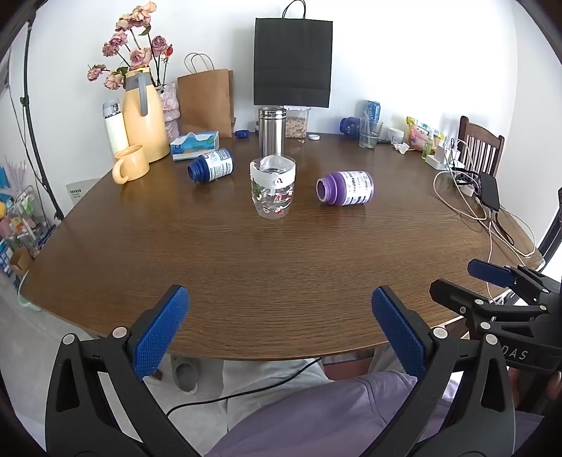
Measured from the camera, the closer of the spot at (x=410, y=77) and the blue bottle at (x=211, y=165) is the blue bottle at (x=211, y=165).
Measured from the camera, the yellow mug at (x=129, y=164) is 44.6 cm away.
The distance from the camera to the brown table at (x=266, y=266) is 28.6 cm.
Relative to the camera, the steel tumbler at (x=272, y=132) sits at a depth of 43.9 cm.
